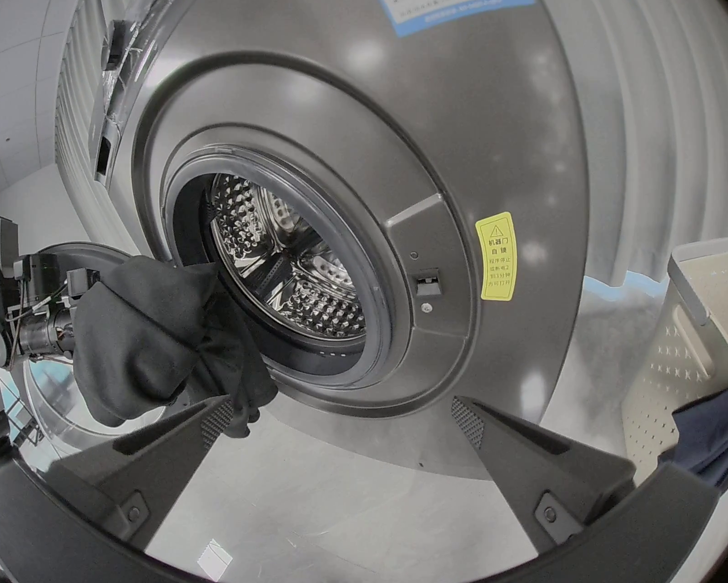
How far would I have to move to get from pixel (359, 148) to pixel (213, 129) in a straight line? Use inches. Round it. Somewhere around 5 in.
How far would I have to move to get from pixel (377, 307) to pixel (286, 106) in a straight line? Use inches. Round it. Somewhere around 6 in.
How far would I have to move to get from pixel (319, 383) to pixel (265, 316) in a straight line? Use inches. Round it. Somewhere around 7 in.
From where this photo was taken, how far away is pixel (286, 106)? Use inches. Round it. 5 in from the camera.
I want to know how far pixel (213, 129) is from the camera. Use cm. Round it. It's 14 cm away.
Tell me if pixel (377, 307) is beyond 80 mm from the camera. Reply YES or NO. YES
